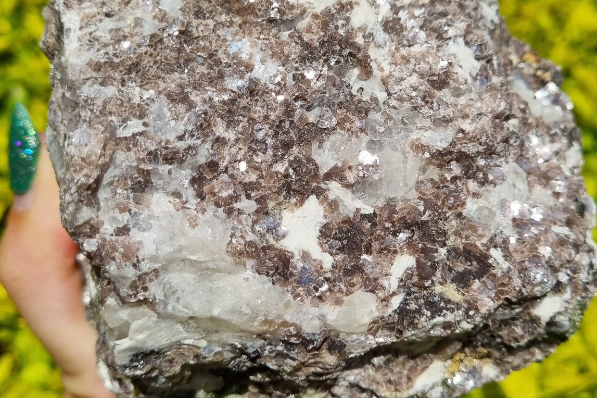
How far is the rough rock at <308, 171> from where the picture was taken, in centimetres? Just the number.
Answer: 17.8
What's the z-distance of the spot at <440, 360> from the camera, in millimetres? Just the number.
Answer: 188
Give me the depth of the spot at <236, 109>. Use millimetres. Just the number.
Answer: 179
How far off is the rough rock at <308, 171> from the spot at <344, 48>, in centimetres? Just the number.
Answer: 2.9
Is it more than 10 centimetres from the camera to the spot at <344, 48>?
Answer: Yes
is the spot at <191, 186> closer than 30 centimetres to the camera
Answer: Yes
